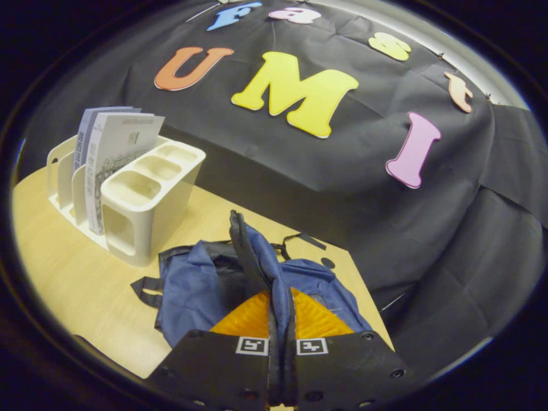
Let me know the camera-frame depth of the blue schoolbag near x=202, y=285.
0.250 meters
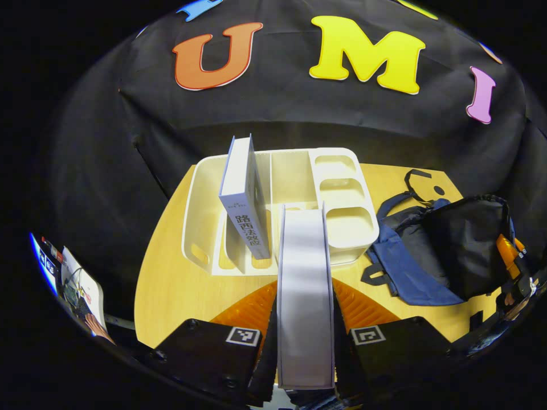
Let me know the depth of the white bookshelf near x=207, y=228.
0.394 meters
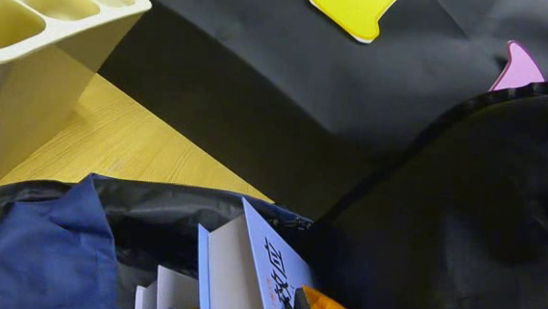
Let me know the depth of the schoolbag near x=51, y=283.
0.132 meters
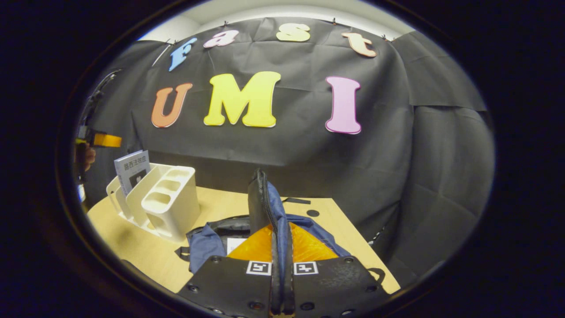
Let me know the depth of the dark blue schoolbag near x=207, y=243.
0.307 meters
